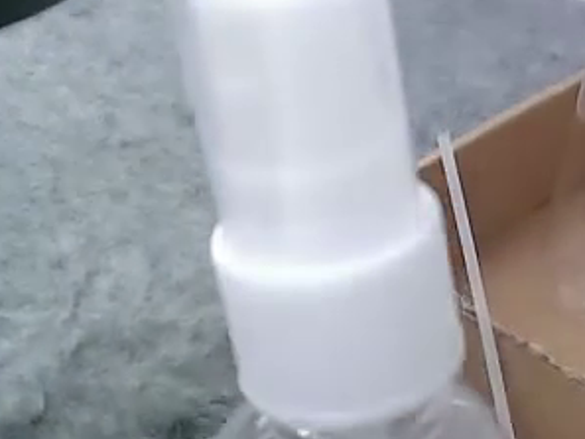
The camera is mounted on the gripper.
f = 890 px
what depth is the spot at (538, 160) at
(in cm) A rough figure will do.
Approximately 32 cm.

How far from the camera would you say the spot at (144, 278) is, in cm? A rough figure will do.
Approximately 31 cm.

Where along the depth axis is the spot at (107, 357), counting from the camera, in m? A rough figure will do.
Approximately 0.28 m.

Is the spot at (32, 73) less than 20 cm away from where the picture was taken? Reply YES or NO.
NO.

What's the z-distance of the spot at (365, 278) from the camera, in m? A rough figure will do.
Approximately 0.09 m.

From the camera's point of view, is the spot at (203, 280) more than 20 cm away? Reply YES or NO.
YES.

